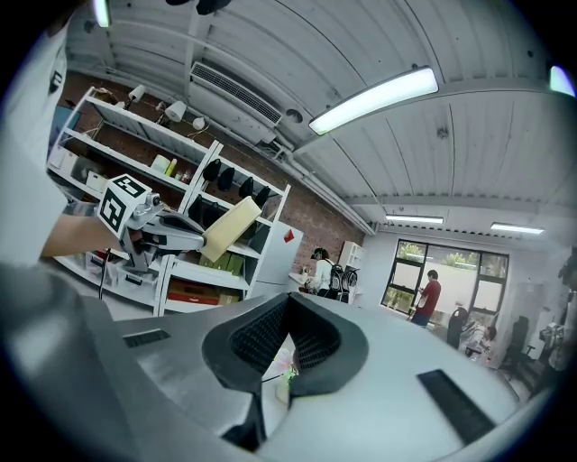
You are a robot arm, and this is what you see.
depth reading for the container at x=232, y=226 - 0.25 meters
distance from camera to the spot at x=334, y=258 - 3.79 meters
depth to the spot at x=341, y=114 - 1.03 meters
